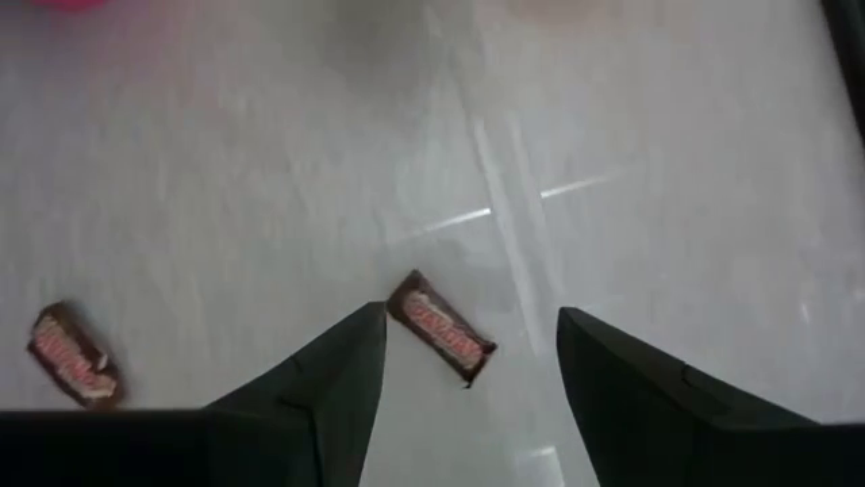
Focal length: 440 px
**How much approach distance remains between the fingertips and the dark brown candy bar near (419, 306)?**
about 18.5 centimetres

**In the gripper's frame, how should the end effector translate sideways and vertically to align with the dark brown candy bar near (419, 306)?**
left by 2.1 centimetres, then down by 9.6 centimetres

